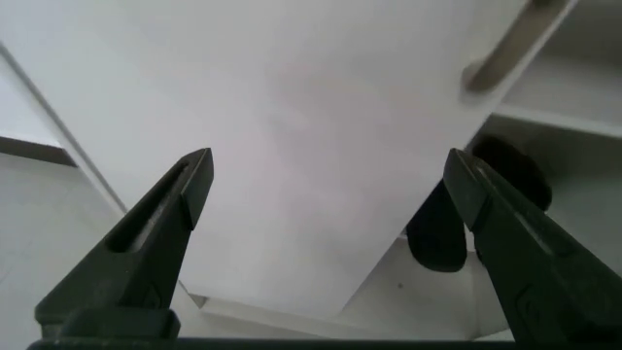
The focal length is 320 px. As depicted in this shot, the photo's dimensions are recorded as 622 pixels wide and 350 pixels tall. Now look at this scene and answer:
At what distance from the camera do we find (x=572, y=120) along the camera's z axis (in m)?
0.210

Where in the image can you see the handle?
[505,49]

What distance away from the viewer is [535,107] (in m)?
0.228

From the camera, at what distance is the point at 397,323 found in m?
0.498

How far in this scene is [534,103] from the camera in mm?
230

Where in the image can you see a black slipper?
[440, 236]

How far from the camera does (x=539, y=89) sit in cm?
23.3
